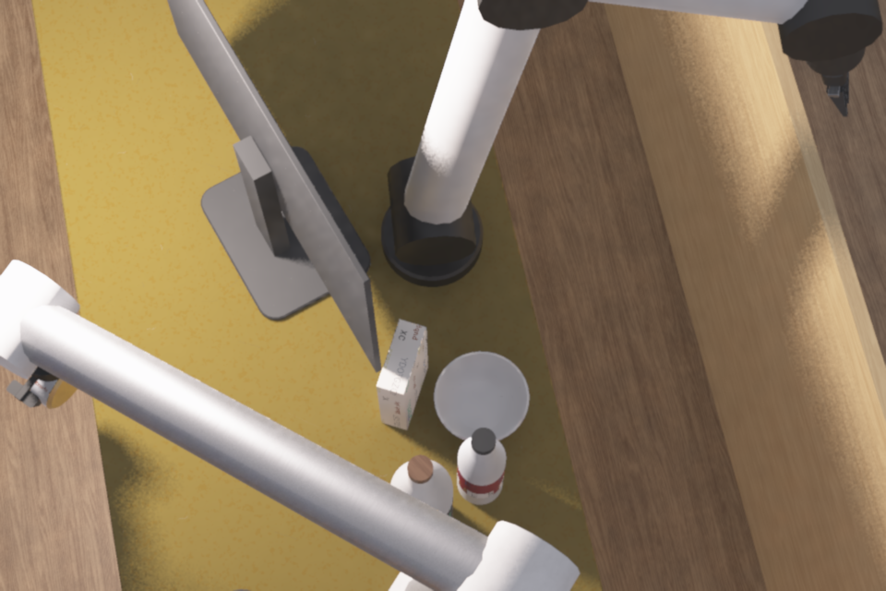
1. The bowl at (481, 395) — depth?
a: 33.5 feet
b: 20.2 feet
c: 7.3 feet
d: 12.2 feet
c: 7.3 feet
2. Has the surface at (814, 428) got more than 5 feet of space between it and the camera?
a: Yes
b: No
a: Yes
3. Find which of the surface at (7, 251) and the bottle at (481, 467) lies farther from the camera.
a: the bottle at (481, 467)
b: the surface at (7, 251)
b: the surface at (7, 251)
4. Along the viewing direction, how far away is the surface at (775, 152)?
a: 4.5 feet
b: 7.2 feet
b: 7.2 feet
5. Determine the distance from the bottle at (481, 467) to the box at (402, 374).
a: 0.3 feet
b: 0.1 feet
c: 0.2 feet
d: 0.5 feet
d: 0.5 feet
6. If I'm looking through this camera, how far away is the box at (402, 374)?
a: 6.8 feet
b: 4.1 feet
c: 11.2 feet
a: 6.8 feet
7. Work out whether the surface at (65, 275) or the monitor at (273, 192) is the more distant one.
a: the monitor at (273, 192)
b: the surface at (65, 275)
b: the surface at (65, 275)
